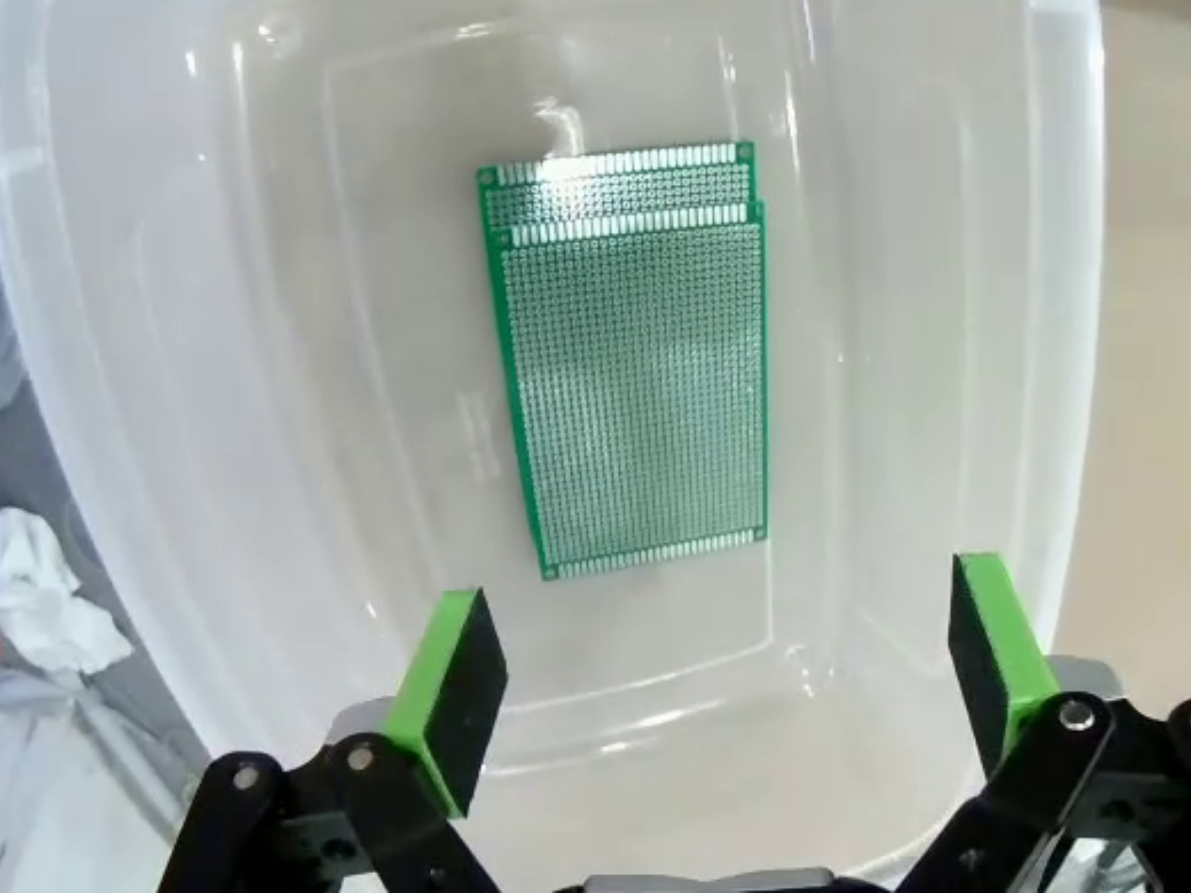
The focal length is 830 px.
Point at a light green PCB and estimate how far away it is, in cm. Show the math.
Location: (624, 273)
Endpoints: (507, 375), (764, 342)
Size in the image = √((764 - 507)² + (375 - 342)²) = 259 px
True size ≈ 8.2 cm
Depth = focal length · true size / size in the image = 830 · 8.2 / 259 = 26.3 cm
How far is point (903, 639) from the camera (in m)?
0.28
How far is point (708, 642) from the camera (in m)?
0.31
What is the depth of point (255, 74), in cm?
19.7
